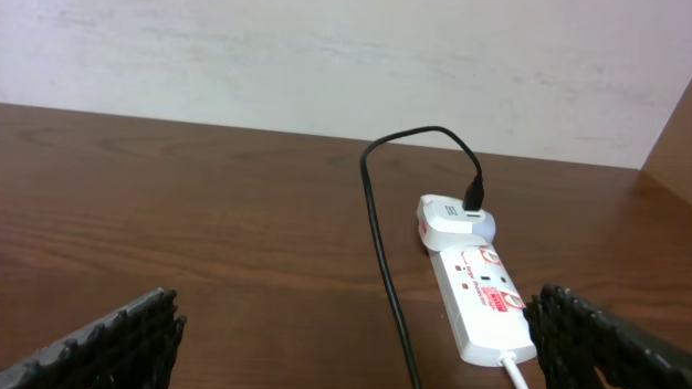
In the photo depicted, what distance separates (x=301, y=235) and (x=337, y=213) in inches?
2.33

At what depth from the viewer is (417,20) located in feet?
1.743

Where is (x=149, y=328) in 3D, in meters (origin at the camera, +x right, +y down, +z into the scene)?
(-0.045, 0.031, 0.083)

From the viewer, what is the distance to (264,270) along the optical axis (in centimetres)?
33.4

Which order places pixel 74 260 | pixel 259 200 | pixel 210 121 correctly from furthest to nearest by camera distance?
pixel 210 121
pixel 259 200
pixel 74 260

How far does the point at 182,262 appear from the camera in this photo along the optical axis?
33.3 centimetres

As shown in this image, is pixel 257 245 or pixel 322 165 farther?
pixel 322 165

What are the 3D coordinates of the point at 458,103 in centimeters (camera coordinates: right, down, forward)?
(18.8, -15.2, 59.7)

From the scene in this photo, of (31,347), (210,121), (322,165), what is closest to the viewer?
(31,347)

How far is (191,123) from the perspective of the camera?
612 mm

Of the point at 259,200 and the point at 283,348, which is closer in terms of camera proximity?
the point at 283,348

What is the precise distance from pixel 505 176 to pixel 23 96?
2.580 ft

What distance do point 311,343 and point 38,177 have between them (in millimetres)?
403

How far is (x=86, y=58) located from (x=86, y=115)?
100mm

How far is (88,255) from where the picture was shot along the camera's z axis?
0.328 m

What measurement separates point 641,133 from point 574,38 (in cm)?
23.1

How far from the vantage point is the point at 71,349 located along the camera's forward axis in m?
0.066

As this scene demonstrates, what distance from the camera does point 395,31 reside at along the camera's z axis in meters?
0.538

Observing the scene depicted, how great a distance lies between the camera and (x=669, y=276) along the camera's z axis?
398 millimetres

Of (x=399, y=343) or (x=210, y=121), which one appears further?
(x=210, y=121)

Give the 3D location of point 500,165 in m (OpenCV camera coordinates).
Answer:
(0.260, -0.049, 0.602)

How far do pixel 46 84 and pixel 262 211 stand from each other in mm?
455

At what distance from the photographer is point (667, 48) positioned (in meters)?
0.550
